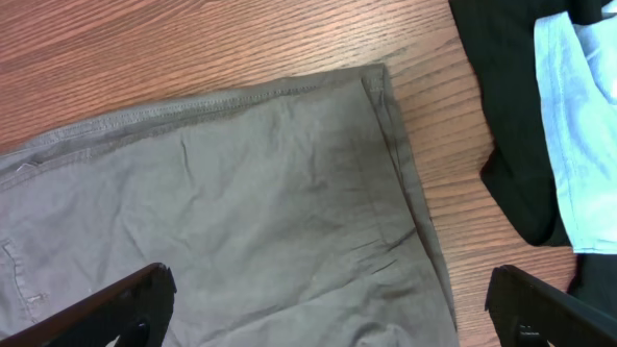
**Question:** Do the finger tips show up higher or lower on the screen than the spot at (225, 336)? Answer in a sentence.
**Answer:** The finger tips are higher in the image.

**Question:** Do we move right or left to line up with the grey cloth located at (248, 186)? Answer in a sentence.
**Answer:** Pretty sure it's left.

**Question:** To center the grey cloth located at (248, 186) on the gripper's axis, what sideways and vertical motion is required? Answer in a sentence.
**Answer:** The sideways and vertical offset from the gripper's axis to the grey cloth located at (248, 186) is 0.079 metres left and 0.086 metres down.

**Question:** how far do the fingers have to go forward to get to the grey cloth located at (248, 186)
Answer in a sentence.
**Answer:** The grey cloth located at (248, 186) is 0.208 metres ahead.

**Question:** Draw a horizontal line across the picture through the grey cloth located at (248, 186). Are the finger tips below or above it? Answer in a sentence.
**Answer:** The finger tips appear below the grey cloth located at (248, 186) in the picture.

